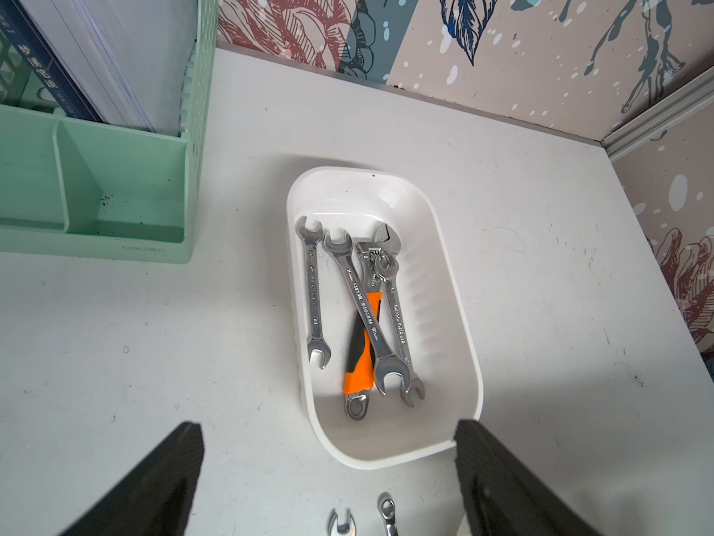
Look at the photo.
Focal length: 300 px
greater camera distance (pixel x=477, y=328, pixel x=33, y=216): Pixel x=477, y=328.
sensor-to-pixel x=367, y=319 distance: 32 centimeters.
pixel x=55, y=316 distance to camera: 22 centimeters.
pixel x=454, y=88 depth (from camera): 57 centimeters.
